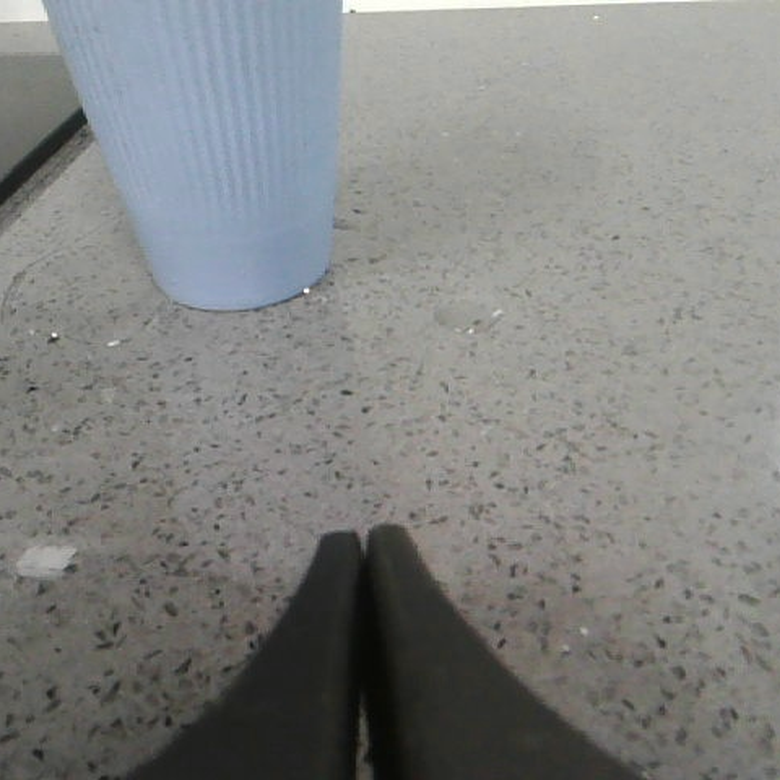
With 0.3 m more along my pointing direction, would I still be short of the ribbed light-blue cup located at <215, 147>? No.
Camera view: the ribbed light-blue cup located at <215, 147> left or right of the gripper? Left.
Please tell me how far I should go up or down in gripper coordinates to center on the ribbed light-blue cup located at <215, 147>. Up: 0.054 m.
